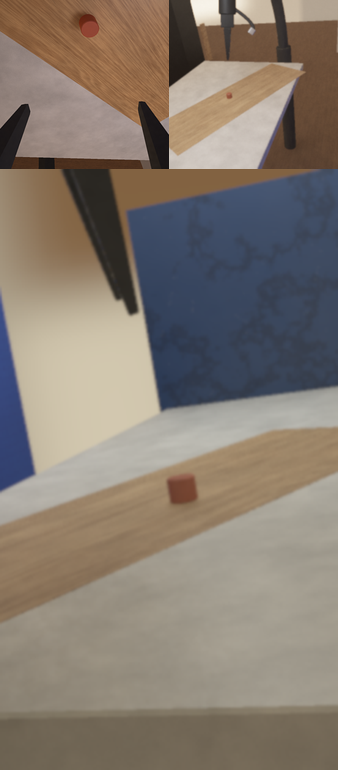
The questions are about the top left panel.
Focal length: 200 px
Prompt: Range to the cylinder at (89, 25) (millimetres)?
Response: 246 mm.

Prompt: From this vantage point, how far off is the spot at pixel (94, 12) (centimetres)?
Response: 25.6 cm.

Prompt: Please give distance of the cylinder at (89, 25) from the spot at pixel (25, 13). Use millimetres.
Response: 78 mm.

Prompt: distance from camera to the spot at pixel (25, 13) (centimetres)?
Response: 24.6 cm.

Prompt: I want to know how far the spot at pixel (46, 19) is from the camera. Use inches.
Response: 10.0 in.

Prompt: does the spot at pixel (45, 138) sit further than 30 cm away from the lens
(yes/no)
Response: Yes.

